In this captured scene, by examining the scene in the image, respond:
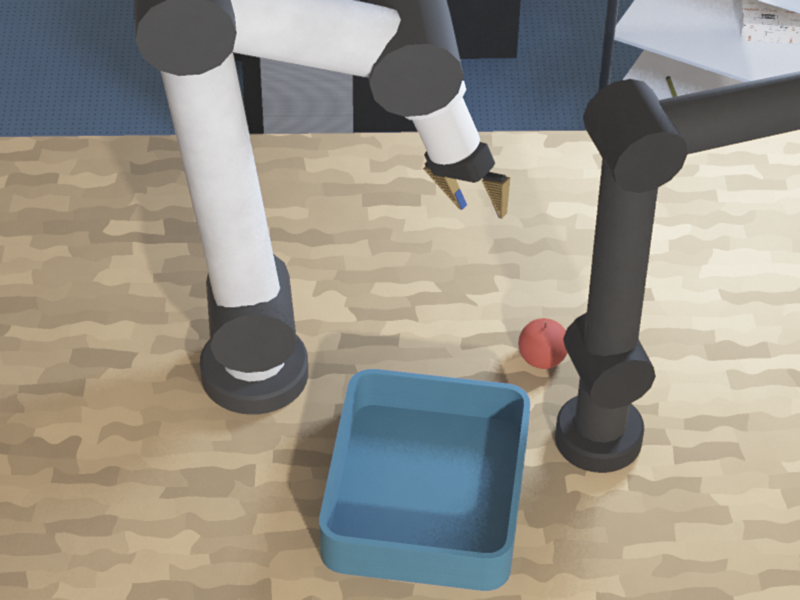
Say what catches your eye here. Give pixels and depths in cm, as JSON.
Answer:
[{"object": "bin", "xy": [426, 480], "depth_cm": 239.6}]

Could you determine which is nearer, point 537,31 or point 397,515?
point 397,515

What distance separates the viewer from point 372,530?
2.34 metres

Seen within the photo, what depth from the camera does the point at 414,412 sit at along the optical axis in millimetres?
2472

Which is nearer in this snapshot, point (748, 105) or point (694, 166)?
point (748, 105)

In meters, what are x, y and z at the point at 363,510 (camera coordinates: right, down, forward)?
(-0.044, 0.253, 2.363)

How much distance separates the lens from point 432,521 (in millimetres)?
2352

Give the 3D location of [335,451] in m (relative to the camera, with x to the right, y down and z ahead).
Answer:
(-0.077, 0.181, 2.349)

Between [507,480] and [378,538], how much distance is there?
180 mm

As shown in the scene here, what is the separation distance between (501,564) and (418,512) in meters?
0.15

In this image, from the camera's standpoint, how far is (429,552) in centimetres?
224.8

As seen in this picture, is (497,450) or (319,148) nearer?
(497,450)

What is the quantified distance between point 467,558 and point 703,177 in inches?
31.43

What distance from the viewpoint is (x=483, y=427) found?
245.6cm

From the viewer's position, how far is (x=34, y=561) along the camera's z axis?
2309 mm

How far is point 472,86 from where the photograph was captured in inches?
160.68

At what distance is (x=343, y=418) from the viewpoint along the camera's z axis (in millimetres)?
2385

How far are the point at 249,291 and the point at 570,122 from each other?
1774 millimetres
